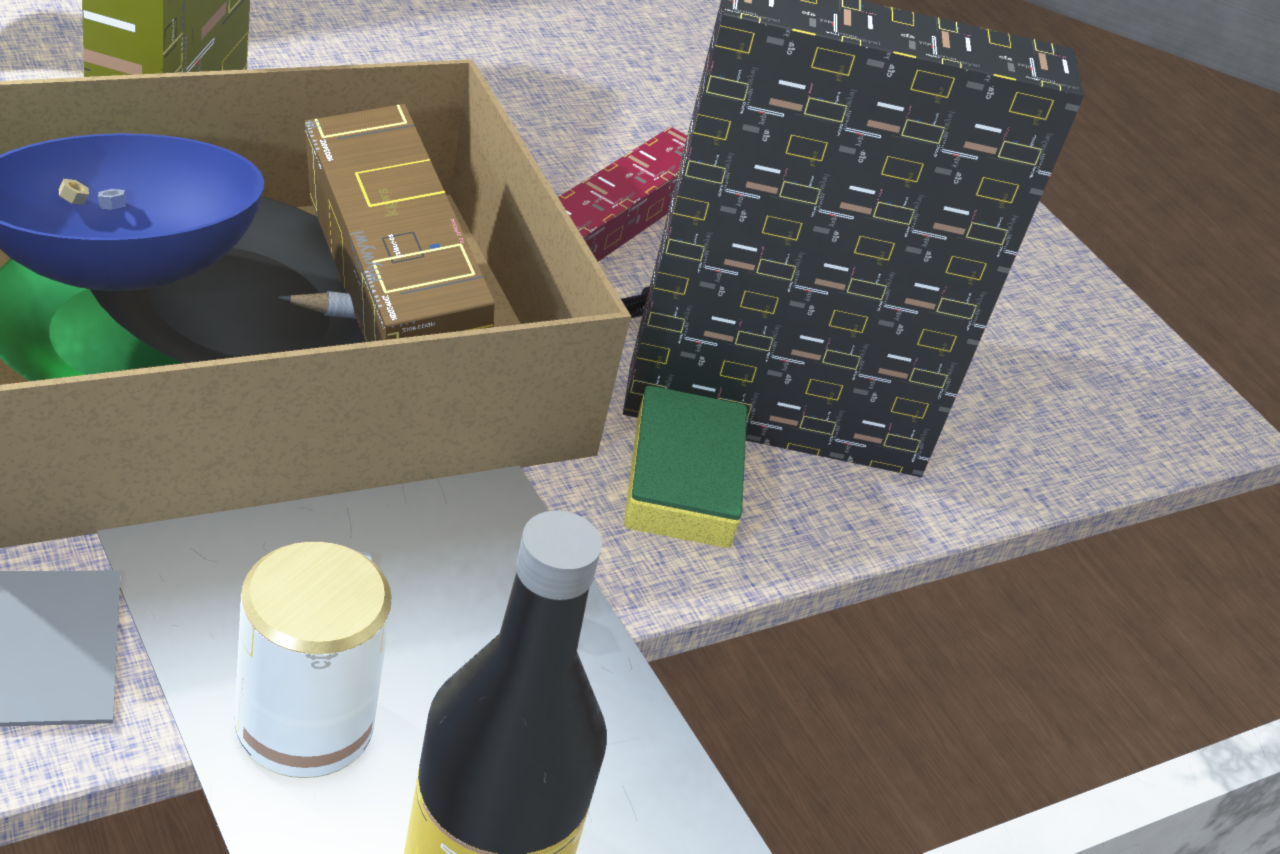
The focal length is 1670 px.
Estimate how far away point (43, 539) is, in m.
0.97
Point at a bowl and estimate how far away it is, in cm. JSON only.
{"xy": [154, 205], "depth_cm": 109.0}
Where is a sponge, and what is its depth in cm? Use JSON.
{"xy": [687, 467], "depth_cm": 107.4}
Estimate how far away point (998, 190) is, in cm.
100.5
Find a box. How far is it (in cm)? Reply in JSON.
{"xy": [392, 228], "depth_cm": 106.4}
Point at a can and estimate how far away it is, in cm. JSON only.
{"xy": [310, 658], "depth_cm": 81.3}
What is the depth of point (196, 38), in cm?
120.1
